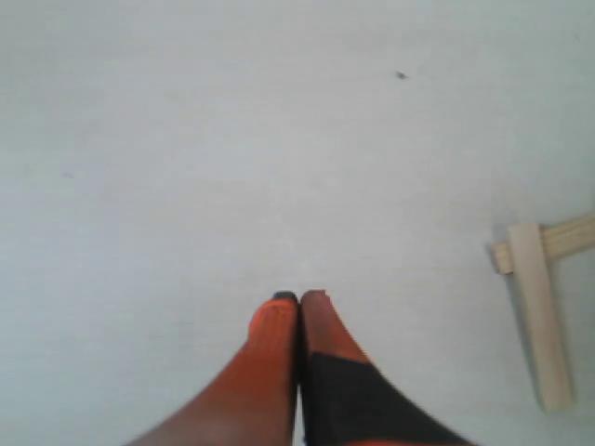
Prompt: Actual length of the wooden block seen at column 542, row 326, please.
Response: The estimate for the length of the wooden block seen at column 542, row 326 is 11.2 centimeters.

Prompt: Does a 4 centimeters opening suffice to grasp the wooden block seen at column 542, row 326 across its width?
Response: yes

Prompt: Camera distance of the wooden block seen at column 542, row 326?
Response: From the lens, the wooden block seen at column 542, row 326 is about 27.6 centimeters away.

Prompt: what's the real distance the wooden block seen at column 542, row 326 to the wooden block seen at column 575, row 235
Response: From the wooden block seen at column 542, row 326 to the wooden block seen at column 575, row 235 it is 6.2 centimeters.

